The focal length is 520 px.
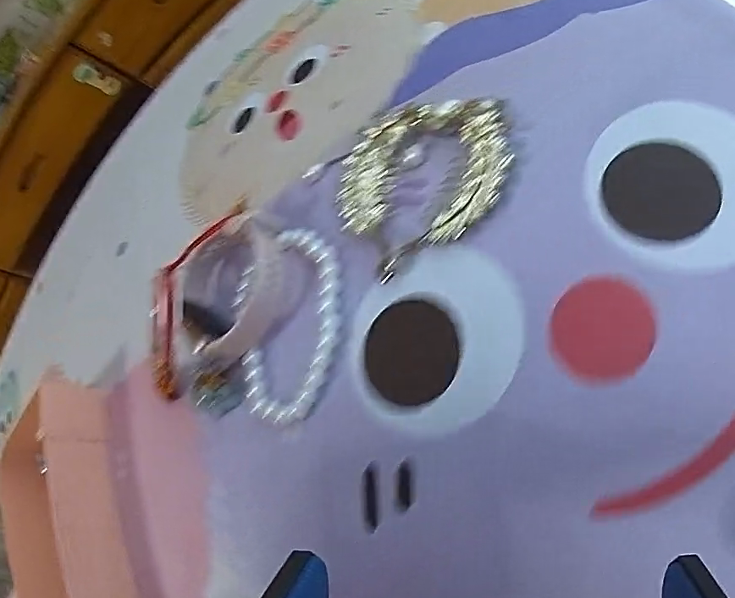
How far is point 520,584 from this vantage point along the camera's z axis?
0.397 feet

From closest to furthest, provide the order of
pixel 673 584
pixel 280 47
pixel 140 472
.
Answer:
pixel 673 584, pixel 140 472, pixel 280 47

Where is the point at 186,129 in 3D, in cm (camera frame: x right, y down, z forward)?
(-11.1, -10.5, 28.7)

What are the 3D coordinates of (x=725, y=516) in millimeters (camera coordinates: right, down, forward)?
(86, 50, 96)

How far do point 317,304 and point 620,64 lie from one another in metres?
0.132

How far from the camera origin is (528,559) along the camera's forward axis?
122mm

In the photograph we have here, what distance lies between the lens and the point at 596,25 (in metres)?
0.156

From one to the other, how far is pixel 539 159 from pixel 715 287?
0.217ft

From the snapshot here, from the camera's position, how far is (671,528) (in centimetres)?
10.3

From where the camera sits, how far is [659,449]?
11.1cm

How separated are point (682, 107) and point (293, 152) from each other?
0.151 meters

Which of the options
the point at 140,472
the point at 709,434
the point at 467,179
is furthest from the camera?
the point at 140,472

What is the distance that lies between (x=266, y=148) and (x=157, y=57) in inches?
28.66

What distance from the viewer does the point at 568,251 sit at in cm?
13.9

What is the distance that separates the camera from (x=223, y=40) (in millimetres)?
302

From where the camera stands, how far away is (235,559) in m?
0.184

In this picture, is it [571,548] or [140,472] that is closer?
[571,548]

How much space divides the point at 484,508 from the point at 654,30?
6.60 inches

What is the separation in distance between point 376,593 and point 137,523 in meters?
0.150

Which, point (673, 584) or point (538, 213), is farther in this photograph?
point (538, 213)

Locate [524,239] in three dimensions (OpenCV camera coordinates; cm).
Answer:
(4.5, -1.9, 14.8)

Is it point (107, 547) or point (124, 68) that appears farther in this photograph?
point (124, 68)

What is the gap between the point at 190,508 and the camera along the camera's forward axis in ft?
0.674
